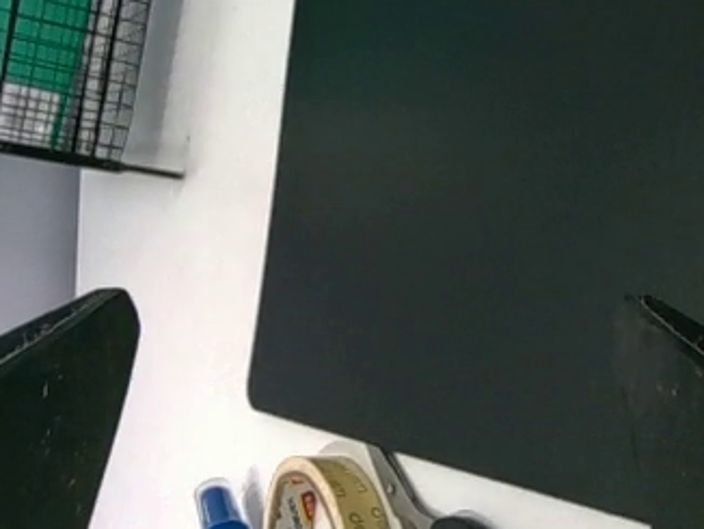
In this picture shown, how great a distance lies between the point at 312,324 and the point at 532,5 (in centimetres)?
16.7

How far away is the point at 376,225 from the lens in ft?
1.064

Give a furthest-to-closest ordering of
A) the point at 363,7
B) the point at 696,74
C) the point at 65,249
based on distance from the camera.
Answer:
the point at 65,249, the point at 363,7, the point at 696,74

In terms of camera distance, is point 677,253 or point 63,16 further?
point 63,16

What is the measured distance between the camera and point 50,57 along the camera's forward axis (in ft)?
1.897

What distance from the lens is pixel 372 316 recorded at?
1.049ft

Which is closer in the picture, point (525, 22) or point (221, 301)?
point (525, 22)

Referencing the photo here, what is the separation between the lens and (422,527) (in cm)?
27.4

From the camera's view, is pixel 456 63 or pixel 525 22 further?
pixel 456 63

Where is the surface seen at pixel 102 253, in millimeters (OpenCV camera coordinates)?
(-205, -10, 712)

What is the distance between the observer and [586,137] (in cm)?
22.9

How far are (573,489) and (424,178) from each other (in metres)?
0.123

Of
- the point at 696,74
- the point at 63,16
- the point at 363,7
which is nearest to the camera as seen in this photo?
the point at 696,74

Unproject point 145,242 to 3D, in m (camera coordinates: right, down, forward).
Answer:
(-0.143, -0.016, 0.601)

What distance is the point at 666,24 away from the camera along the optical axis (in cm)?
20.7

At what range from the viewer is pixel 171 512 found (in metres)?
0.490

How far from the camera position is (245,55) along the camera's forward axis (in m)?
0.477

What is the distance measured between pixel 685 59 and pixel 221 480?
28.1 centimetres

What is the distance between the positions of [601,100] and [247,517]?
10.34 inches

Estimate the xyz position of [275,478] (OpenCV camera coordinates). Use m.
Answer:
(-0.029, 0.083, 0.338)

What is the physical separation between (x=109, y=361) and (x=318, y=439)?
21.4cm

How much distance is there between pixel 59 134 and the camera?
588 mm

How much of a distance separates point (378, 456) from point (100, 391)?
17.7 centimetres
